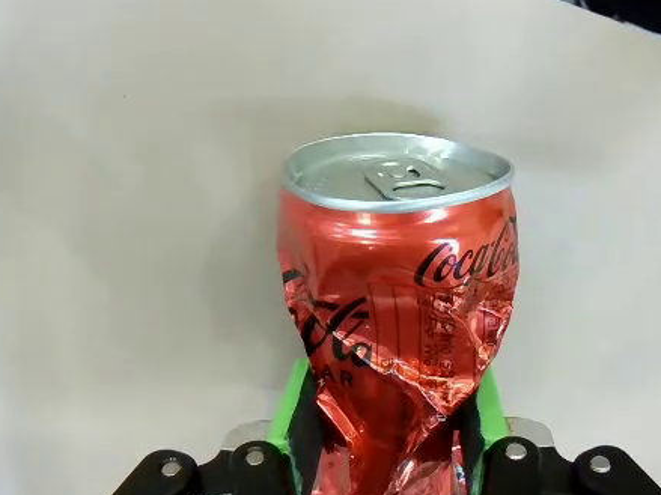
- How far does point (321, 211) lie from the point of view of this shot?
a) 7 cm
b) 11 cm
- b
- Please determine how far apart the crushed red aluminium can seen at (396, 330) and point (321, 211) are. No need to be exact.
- 3 cm
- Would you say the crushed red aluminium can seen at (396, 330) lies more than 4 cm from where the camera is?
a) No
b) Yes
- b
